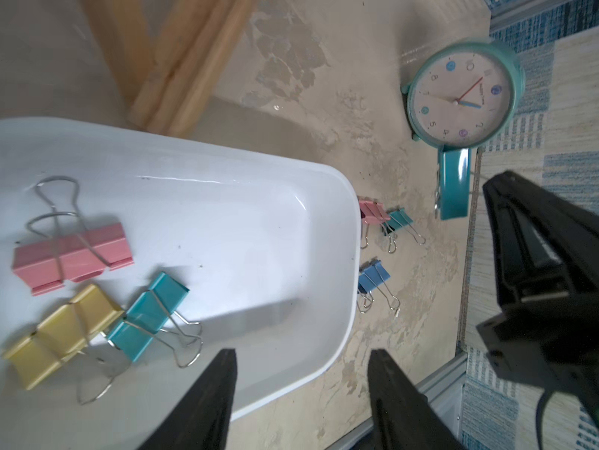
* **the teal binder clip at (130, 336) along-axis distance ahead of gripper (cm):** 5.3
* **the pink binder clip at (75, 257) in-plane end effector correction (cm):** 13.3 left, then 0.4 up
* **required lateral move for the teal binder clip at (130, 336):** left
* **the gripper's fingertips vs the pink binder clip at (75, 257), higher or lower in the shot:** lower
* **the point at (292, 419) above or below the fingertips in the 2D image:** below
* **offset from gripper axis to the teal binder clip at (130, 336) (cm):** 11.5 left, then 5.2 down
